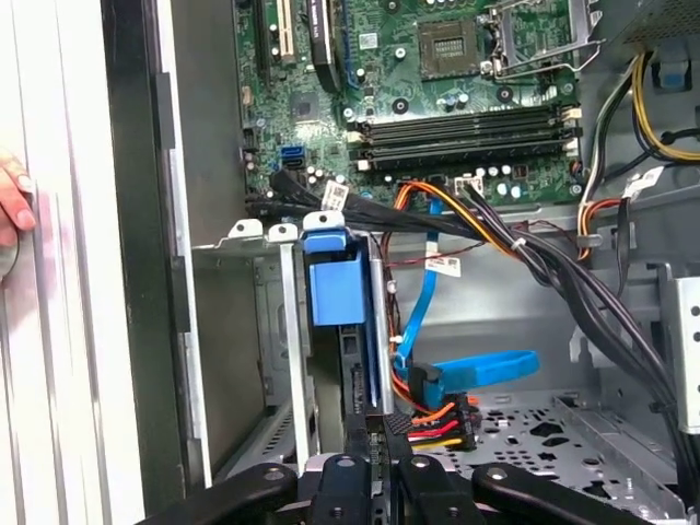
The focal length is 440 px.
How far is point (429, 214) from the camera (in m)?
0.270
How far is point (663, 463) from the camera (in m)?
0.214
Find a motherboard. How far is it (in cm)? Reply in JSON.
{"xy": [368, 95], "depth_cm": 32.0}
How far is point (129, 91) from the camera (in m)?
0.174
